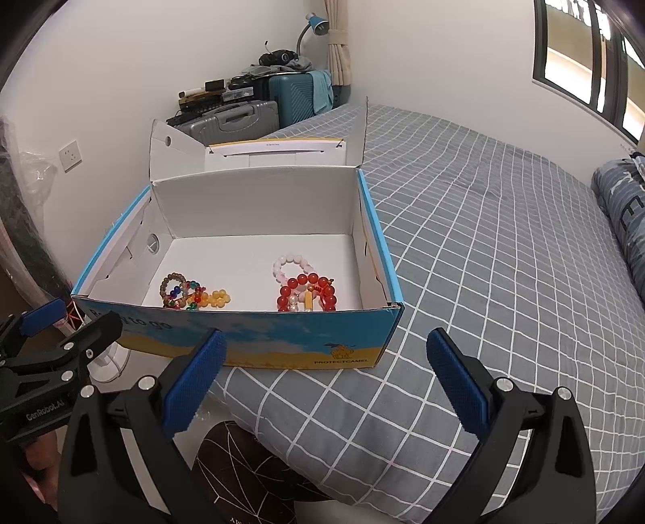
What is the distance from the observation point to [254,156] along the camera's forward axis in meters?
0.53

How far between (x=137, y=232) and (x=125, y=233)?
32mm

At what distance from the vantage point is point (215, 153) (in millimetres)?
521

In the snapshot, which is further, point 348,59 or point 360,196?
point 348,59

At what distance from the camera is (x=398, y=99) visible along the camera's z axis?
1.08 metres

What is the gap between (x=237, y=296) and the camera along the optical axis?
314 mm

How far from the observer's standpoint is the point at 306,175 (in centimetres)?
33.5

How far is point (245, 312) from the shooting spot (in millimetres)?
165

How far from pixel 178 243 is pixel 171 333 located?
0.25 meters

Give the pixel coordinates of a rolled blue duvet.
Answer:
[625,210]

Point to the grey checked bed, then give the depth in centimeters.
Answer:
(484, 242), 41.7 centimeters

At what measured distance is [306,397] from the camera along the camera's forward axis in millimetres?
226

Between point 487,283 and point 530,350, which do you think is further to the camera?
point 487,283

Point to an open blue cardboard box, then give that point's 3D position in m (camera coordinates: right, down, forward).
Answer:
[282,339], at (-0.038, 0.062, 0.193)

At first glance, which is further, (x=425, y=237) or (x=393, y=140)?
(x=393, y=140)

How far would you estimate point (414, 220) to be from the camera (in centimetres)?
45.3

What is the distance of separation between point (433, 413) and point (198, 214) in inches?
16.96

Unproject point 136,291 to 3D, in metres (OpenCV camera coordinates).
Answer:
(-0.286, 0.043, 0.284)

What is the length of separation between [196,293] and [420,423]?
0.31m

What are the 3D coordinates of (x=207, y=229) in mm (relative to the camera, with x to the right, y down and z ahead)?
(-209, -56, 389)
